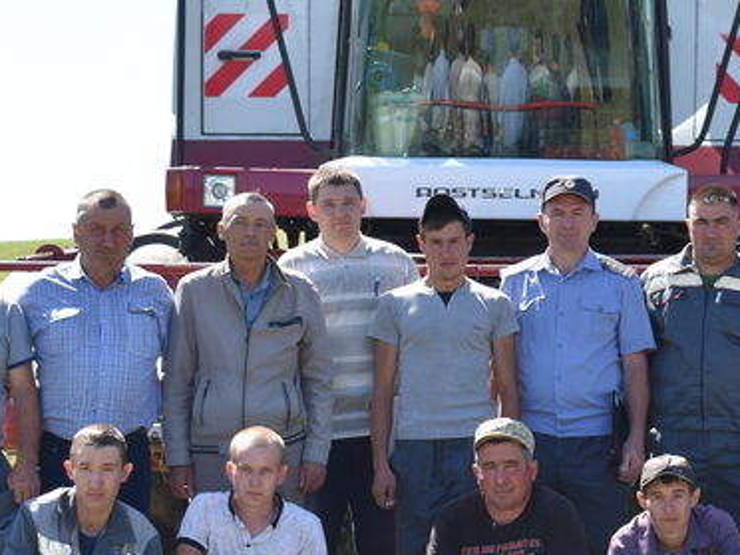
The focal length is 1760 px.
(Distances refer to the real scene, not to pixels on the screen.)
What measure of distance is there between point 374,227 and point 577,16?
1.41 m

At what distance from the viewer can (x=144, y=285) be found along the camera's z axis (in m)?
6.20

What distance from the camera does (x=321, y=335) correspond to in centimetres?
632

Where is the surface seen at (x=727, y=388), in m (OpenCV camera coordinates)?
(1.28, 0.40, 6.26)

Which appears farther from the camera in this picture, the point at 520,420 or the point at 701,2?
the point at 701,2

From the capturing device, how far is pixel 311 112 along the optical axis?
10023mm

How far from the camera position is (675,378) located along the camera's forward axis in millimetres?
6335

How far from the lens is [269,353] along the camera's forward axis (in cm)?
623

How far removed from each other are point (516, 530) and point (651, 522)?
1.52 ft

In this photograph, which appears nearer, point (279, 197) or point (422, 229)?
point (422, 229)

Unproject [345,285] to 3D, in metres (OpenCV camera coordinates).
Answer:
(-0.09, 0.03, 6.59)

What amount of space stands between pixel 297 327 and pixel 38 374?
2.97ft

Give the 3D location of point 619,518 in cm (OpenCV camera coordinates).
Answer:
(92, 89, 642)

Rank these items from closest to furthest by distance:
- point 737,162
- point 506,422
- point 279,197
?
point 506,422
point 279,197
point 737,162

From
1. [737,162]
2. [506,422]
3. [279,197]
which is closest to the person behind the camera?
[506,422]

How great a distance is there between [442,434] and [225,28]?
14.0ft

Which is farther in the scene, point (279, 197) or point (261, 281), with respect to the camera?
point (279, 197)

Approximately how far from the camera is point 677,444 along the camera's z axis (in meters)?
6.33

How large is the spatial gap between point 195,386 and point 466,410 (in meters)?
0.97

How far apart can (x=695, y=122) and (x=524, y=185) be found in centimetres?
223

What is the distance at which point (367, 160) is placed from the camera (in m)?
8.34

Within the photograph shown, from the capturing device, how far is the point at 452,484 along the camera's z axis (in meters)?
6.31

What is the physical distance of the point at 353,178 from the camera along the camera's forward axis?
6525mm
